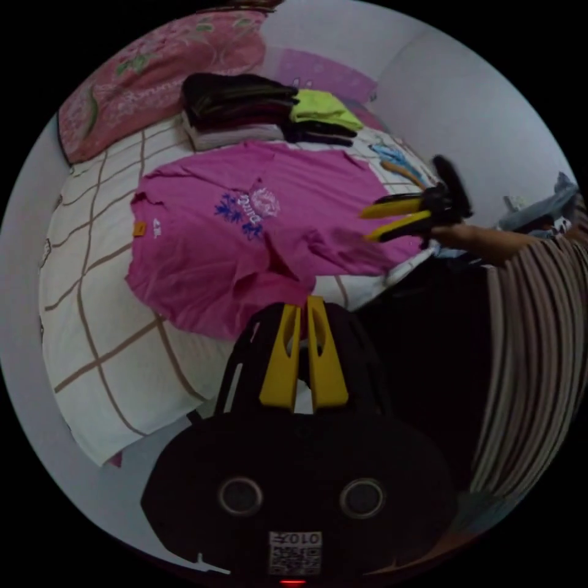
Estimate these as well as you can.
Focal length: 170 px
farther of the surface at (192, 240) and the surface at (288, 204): surface at (288, 204)
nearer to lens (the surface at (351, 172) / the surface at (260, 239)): surface at (260, 239)
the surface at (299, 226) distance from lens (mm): 385
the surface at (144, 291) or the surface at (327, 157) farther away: surface at (327, 157)
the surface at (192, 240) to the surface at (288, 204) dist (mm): 244
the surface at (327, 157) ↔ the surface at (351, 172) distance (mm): 110
